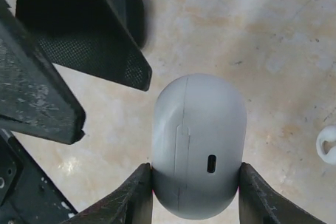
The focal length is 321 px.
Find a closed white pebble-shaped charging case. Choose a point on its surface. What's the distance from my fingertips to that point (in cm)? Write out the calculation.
Where the fingertips would meet: pixel (198, 171), depth ≈ 14.9 cm
Closed white pebble-shaped charging case: pixel (198, 133), depth ≈ 12.6 cm
Ahead = object depth − fingertip depth = 12.6 − 14.9 = -2.3 cm
Right of the fingertips ≈ 0.1 cm
Down from the fingertips ≈ -1.8 cm
Total distance = √(ahead² + right² + down²) = √((-2.3)² + 0.1² + (-1.8)²) = 2.9 cm
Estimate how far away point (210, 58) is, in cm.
28.3
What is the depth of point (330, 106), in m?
0.237
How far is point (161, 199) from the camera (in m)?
0.139
